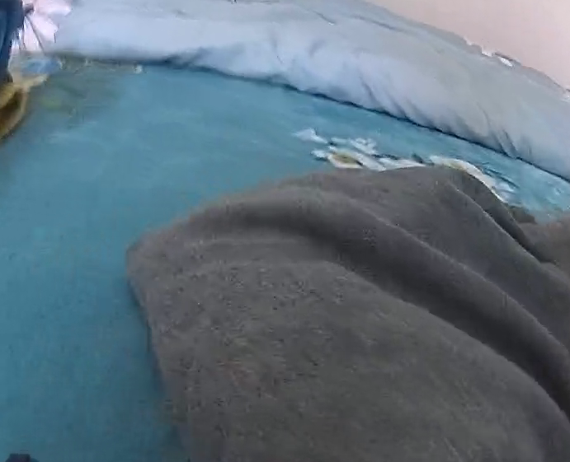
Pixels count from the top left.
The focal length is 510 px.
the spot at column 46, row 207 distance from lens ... 27.8cm.
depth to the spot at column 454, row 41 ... 125.9cm.
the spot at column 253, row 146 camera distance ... 42.5cm.
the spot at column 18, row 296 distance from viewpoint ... 20.8cm.
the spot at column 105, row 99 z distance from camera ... 45.6cm.
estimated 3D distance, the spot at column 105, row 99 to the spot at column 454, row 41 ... 109.8cm.
